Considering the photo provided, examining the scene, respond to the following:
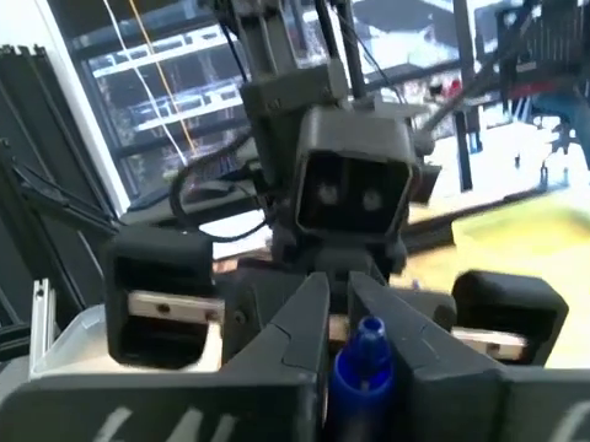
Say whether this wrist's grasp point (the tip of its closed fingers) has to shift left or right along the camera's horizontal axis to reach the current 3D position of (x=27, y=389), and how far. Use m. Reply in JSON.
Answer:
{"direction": "left", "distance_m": 0.037}

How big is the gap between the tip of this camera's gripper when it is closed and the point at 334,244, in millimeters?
61

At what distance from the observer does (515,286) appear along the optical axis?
0.164 m

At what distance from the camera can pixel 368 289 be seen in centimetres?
9.3

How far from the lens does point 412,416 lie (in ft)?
0.188

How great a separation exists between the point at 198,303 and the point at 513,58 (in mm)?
2220

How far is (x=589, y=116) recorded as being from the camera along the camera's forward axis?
2643 mm

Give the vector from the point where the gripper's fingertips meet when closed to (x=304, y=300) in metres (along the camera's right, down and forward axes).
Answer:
(-0.011, -0.002, -0.023)

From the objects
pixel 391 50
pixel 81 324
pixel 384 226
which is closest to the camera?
pixel 384 226

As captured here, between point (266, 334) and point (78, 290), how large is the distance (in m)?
0.586

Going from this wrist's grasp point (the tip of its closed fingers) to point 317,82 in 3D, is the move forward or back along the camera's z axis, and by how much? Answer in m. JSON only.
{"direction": "forward", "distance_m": 0.111}

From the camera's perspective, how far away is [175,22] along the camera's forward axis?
2.971 m

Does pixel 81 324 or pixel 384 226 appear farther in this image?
pixel 81 324

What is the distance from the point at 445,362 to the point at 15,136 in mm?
3134

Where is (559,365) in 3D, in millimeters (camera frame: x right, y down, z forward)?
(229, 125, 335)

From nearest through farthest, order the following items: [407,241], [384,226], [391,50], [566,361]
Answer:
[384,226], [566,361], [407,241], [391,50]

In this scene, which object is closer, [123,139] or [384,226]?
[384,226]

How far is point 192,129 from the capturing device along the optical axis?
3277mm

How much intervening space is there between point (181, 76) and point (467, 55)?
7.858ft

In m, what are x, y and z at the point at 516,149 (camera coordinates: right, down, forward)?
(1.761, -0.570, 3.106)

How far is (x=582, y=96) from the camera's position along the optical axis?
102.81 inches

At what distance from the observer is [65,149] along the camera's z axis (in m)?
2.915

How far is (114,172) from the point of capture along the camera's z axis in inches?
132.63

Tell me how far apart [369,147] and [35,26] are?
11.555ft

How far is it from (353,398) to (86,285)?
0.597m

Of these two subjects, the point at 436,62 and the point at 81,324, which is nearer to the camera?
the point at 81,324

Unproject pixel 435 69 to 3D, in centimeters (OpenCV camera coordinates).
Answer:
(121.6, -131.0, 339.9)
